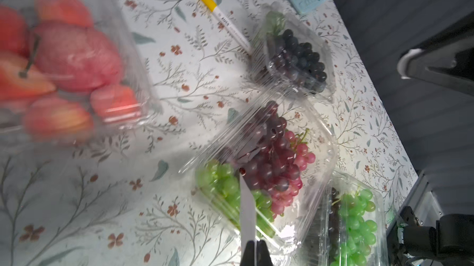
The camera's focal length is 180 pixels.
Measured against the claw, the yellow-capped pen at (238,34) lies left.
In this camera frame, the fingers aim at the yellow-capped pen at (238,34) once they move up.
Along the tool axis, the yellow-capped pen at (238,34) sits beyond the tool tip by 32.8 cm.
